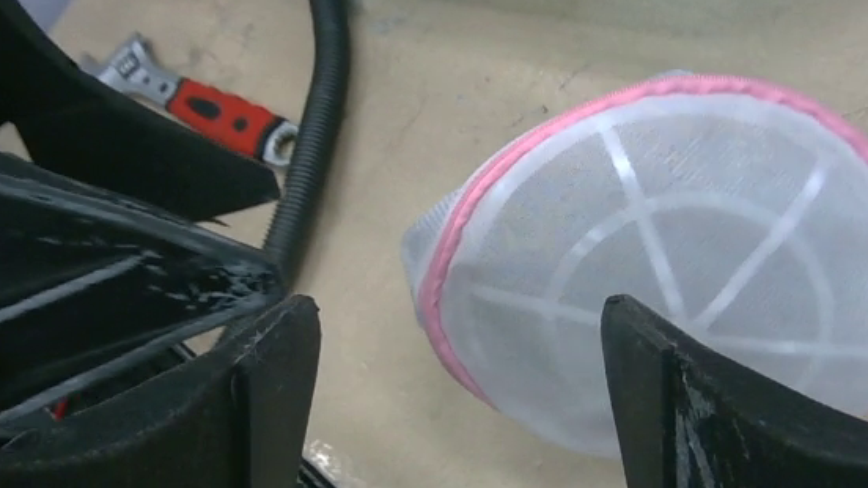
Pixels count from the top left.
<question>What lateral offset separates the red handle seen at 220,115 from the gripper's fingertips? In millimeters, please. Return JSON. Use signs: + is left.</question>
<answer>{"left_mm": 169}</answer>
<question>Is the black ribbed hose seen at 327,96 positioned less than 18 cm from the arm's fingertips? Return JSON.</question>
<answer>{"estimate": false}</answer>
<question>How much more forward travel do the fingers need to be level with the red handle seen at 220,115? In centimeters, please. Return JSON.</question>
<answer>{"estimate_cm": 27.9}</answer>
